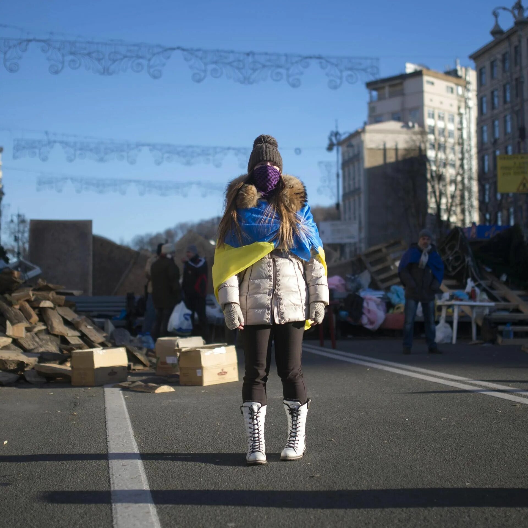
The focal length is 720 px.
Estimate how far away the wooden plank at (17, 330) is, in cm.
1031.2
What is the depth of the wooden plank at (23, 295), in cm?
1131.2
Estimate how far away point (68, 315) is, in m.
11.88
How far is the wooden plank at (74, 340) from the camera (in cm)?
1104.7
